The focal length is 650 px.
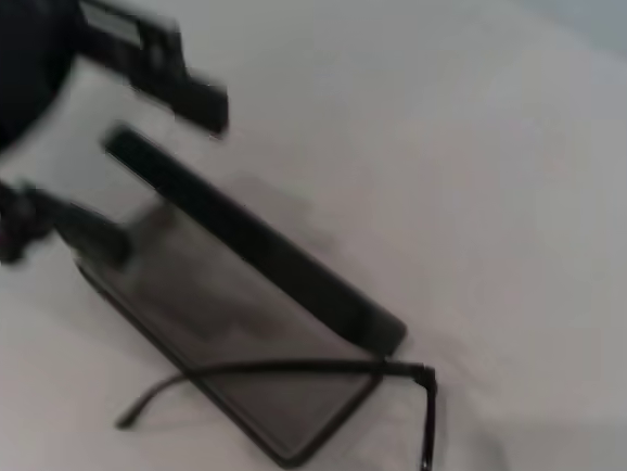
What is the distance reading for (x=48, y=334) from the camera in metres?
0.320

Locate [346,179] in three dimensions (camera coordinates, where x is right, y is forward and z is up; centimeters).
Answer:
(1.9, 37.1, 3.2)

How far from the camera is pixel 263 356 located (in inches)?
11.95

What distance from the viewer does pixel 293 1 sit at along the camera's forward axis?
0.478 metres

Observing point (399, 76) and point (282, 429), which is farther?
point (399, 76)

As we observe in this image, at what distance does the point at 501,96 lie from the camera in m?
0.403

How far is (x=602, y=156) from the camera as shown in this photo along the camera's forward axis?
36.9cm

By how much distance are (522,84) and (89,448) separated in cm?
31.6

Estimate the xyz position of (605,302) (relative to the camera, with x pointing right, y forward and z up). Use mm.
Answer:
(140, 314, -32)

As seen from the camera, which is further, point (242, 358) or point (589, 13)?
point (589, 13)

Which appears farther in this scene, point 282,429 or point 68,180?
point 68,180

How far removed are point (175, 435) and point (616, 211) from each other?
248mm

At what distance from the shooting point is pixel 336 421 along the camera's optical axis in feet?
0.931

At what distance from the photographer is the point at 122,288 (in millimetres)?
330

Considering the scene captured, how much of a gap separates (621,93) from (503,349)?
0.194m

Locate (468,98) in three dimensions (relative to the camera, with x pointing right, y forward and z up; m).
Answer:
(0.095, 0.404, 0.084)

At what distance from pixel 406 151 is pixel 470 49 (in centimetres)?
10.0

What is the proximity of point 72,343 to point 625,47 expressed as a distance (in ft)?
1.212

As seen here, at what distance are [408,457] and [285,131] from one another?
0.673 feet

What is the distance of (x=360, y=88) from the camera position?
416mm

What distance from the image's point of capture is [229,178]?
37.6 centimetres
